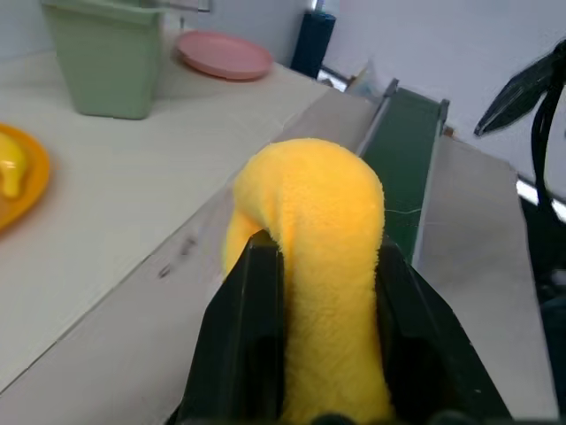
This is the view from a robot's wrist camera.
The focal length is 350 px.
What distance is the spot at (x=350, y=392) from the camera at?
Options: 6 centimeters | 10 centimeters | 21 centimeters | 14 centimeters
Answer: 6 centimeters
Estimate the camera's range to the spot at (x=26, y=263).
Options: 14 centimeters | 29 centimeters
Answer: 29 centimeters
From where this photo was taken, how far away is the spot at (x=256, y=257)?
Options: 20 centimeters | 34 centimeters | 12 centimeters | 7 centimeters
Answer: 7 centimeters
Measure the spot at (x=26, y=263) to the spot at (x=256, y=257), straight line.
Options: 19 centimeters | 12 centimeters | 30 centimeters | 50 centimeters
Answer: 30 centimeters
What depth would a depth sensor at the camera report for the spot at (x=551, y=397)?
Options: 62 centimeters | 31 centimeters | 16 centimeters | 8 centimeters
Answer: 31 centimeters
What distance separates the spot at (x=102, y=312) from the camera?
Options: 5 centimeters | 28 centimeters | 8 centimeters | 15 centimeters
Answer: 28 centimeters
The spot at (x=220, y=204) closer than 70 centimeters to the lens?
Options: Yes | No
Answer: Yes
